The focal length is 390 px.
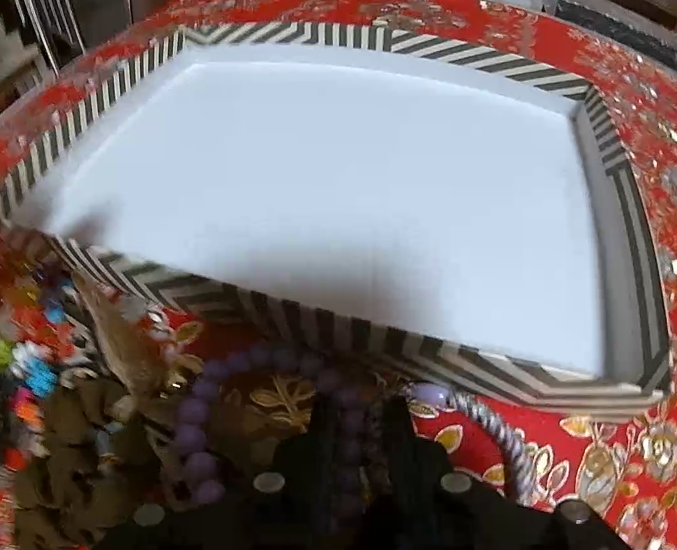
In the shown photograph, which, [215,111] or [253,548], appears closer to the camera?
[253,548]

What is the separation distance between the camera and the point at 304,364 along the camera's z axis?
0.435ft

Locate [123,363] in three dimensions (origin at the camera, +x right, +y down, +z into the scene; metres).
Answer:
(-0.075, 0.029, 0.119)

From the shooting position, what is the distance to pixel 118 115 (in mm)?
237

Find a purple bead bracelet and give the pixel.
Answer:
[200, 432]

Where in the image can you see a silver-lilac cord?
(500, 432)

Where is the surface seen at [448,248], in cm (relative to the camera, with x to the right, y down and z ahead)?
(4.8, -1.2, 16.6)

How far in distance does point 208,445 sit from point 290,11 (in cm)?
46.5

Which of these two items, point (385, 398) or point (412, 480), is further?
point (385, 398)

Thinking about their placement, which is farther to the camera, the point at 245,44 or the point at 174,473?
the point at 245,44

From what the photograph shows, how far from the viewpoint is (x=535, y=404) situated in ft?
0.39

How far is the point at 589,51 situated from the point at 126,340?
524 mm

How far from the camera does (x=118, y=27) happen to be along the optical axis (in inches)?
73.18

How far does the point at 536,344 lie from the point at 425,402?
51 millimetres

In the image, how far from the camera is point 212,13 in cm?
41.8

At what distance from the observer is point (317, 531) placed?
0.06m

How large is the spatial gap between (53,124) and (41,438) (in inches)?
12.31

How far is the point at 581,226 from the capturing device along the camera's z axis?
0.17m

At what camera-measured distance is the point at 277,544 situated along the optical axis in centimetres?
6.1
